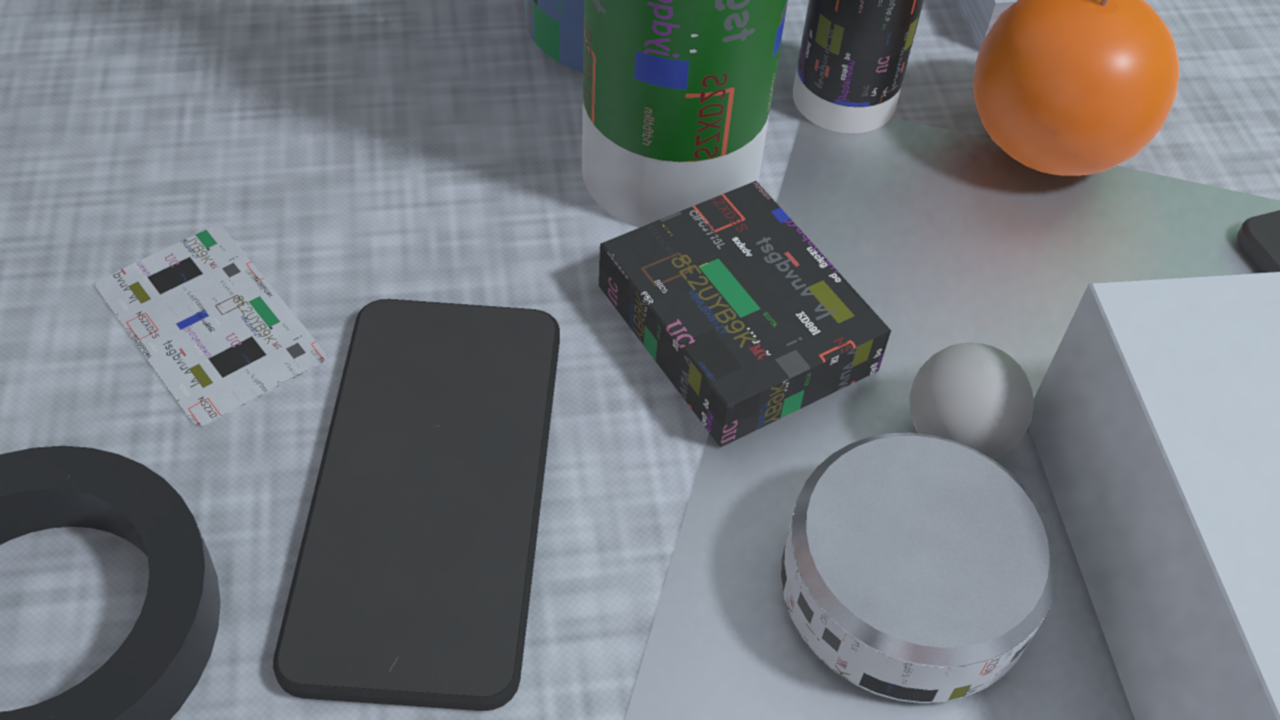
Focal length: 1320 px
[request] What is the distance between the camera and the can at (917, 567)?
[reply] 40.9 cm
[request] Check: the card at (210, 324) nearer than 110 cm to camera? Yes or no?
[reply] yes
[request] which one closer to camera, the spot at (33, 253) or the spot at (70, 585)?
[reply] the spot at (70, 585)
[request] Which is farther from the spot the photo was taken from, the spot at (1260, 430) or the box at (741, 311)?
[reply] the box at (741, 311)
